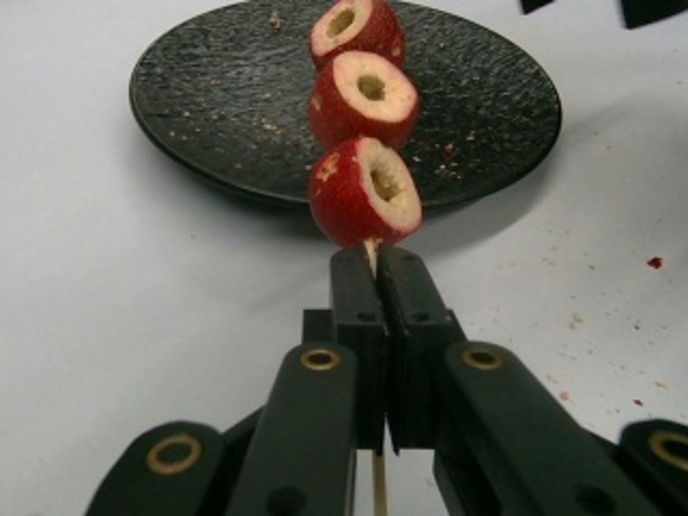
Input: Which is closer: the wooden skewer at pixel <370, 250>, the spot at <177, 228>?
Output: wooden skewer at pixel <370, 250>
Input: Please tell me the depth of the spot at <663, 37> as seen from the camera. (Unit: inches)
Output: 13.8
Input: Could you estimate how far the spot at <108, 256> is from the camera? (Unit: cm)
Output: 17.1
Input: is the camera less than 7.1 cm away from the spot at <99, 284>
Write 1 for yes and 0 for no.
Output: 0
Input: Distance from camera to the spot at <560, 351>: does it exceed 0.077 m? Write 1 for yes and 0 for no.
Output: 1
